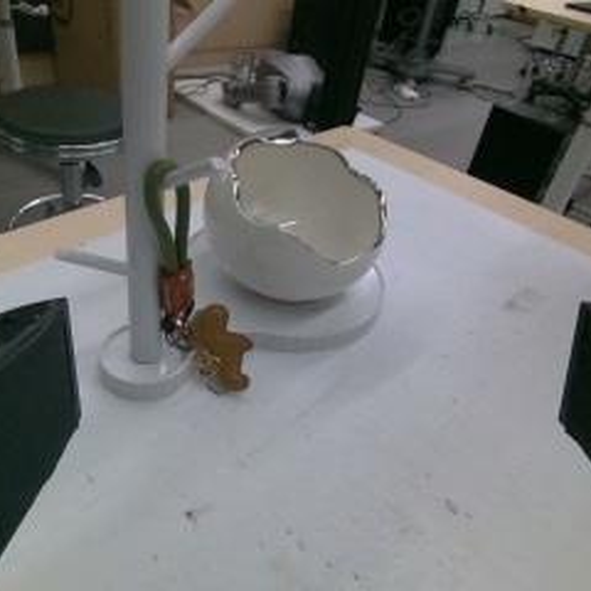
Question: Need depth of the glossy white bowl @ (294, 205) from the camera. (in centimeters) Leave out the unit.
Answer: 43.3

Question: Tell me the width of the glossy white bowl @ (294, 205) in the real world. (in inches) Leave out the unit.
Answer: 5.4

